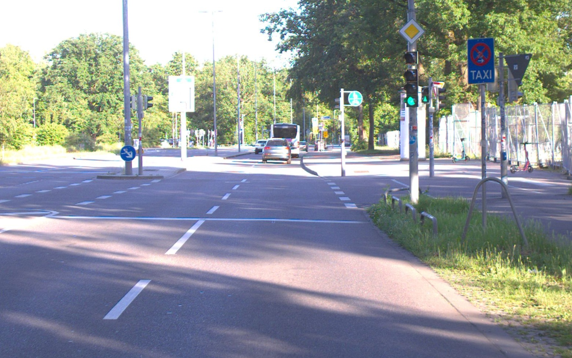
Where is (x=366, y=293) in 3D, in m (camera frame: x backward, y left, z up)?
(-12.60, -0.81, -1.13)

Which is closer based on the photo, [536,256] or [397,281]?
[397,281]

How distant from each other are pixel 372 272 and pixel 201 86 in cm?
6137

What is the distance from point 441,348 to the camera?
9527 mm

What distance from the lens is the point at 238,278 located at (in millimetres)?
13893

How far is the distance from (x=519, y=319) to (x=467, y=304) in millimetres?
1135

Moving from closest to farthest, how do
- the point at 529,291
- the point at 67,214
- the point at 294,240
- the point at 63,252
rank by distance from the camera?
the point at 529,291, the point at 63,252, the point at 294,240, the point at 67,214

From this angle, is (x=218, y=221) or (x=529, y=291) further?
(x=218, y=221)

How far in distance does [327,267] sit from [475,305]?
3.38 meters

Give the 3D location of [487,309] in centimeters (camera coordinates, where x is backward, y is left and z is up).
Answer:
(-1160, -185, -119)

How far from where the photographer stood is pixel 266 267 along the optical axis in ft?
48.9

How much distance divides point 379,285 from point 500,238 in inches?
141

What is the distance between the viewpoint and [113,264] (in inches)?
597

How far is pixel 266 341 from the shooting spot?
9.56 metres

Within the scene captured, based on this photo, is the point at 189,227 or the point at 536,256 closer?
the point at 536,256

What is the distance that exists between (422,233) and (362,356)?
30.4 ft

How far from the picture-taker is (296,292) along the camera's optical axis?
12747 millimetres

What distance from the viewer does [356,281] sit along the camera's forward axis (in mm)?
13756

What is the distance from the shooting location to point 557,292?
12.3m

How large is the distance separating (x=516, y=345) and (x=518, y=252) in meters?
6.18

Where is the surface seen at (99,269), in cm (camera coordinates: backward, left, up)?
(-1462, 217, -104)

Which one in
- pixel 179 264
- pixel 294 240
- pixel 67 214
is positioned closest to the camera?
pixel 179 264

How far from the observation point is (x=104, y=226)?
2125cm
